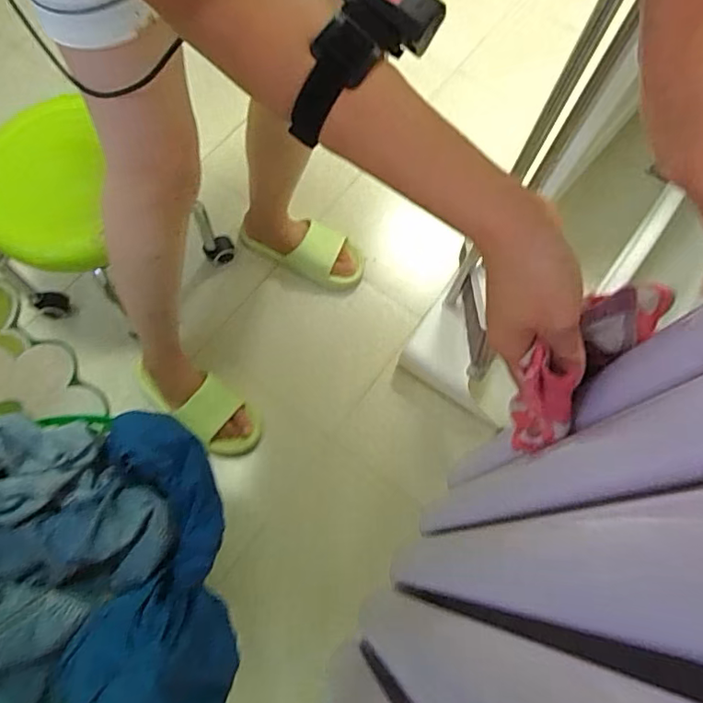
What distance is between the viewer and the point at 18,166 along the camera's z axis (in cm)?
82.4

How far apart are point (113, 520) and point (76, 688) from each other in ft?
0.57

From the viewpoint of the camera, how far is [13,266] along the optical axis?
910mm

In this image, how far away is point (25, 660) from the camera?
0.57m

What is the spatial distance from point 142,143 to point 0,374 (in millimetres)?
616

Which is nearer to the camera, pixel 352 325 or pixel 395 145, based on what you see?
pixel 395 145

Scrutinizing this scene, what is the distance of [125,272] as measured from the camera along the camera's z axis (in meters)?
0.70

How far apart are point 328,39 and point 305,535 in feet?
2.53

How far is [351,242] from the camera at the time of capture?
42.60 inches

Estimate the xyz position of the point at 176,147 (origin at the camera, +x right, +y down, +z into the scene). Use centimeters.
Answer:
(-20.1, -23.4, 60.0)

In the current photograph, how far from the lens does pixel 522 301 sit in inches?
13.15

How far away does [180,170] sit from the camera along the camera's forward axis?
62.2 centimetres

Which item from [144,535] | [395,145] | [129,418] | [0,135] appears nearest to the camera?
[395,145]

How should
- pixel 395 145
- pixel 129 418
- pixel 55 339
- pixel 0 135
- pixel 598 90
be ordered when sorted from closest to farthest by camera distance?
1. pixel 395 145
2. pixel 598 90
3. pixel 129 418
4. pixel 0 135
5. pixel 55 339

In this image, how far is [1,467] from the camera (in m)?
0.64

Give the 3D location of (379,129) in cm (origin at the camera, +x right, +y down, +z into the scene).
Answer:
(1.6, -13.3, 32.0)

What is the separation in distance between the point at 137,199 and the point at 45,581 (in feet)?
1.52

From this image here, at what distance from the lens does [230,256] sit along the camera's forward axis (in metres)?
1.06

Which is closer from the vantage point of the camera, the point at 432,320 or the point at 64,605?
the point at 64,605

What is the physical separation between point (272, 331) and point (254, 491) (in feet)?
0.98

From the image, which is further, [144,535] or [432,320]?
[432,320]

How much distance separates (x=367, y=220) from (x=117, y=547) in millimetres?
783

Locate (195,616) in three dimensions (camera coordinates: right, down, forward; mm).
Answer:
(-169, 286, 580)
